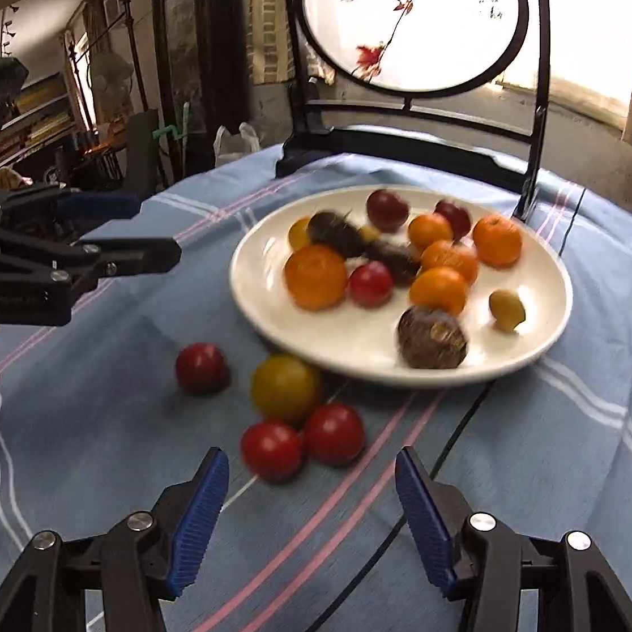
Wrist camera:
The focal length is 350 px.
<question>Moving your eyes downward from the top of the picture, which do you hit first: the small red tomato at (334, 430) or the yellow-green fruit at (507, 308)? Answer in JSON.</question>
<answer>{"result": "the yellow-green fruit"}</answer>
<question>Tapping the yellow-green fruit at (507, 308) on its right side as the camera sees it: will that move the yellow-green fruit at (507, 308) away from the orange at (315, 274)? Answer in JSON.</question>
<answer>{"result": "no"}</answer>
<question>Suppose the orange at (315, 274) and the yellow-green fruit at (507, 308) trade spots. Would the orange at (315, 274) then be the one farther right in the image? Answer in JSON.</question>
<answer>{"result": "yes"}</answer>
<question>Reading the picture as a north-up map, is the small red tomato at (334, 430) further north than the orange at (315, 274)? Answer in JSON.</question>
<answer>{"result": "no"}</answer>
